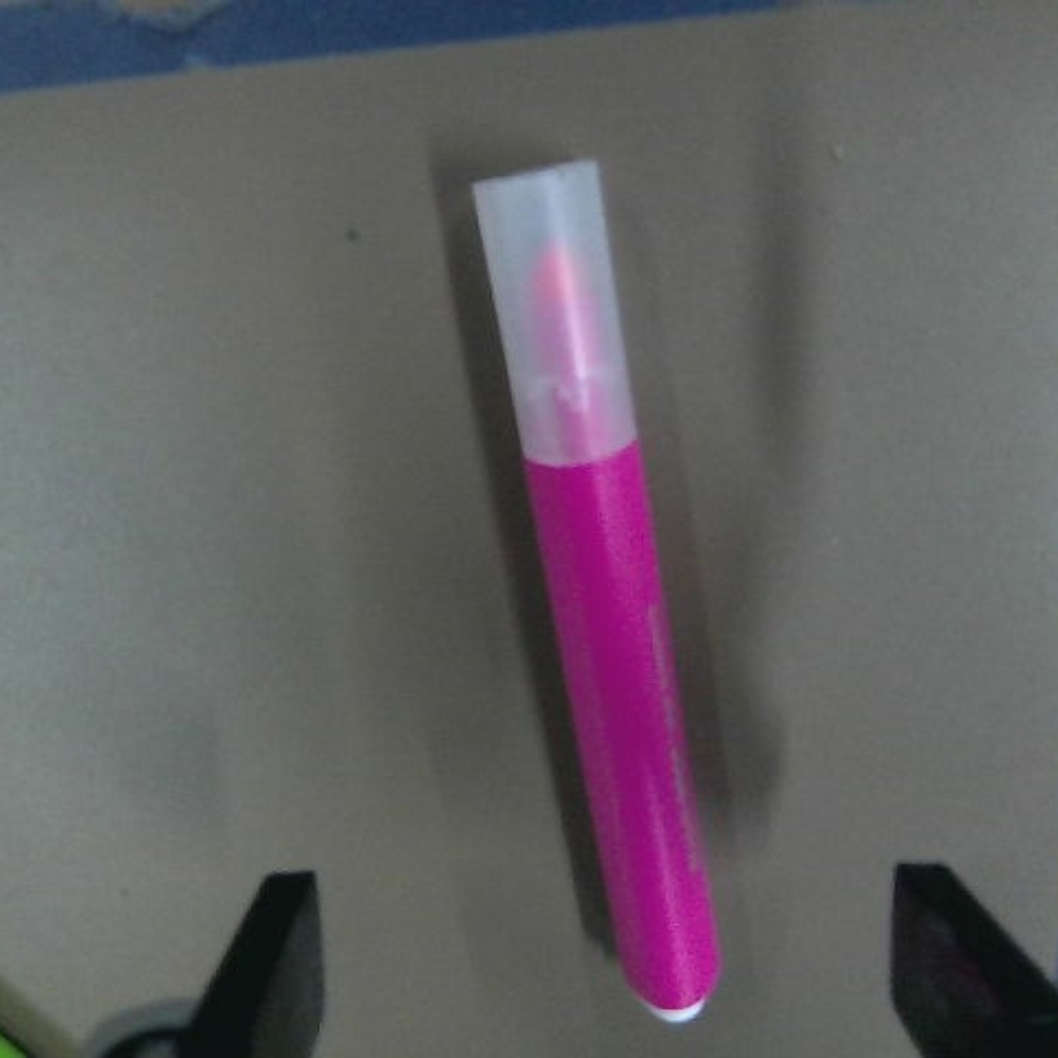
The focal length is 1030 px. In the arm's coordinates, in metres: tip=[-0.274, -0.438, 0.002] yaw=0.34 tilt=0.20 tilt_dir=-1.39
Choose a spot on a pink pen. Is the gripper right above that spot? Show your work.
Pink pen: pixel (543, 219)
Where the gripper would land: (599, 895)
Gap right in the picture: about -0.007 m
Gap up in the picture: about 0.102 m
Picture right, in the arm's axes = (cos(yaw), sin(yaw)) = (cos(0.34), sin(0.34)) = (0.943, 0.333)
Picture up, in the arm's axes = (-sin(yaw), cos(yaw)) = (-0.333, 0.943)
Move = gap right * picture right + gap up * picture up = -0.007 * (0.943, 0.333) + 0.102 * (-0.333, 0.943) = (-0.041, 0.094) m
Target = tip + move = (-0.274, -0.438) + (-0.041, 0.094) = (-0.315, -0.344) m
Distance to move = sqrt((-0.041)^2 + 0.094^2) = 0.103 m
Lined up (within 0.02 m)? 0.103 >= 0.02, so no
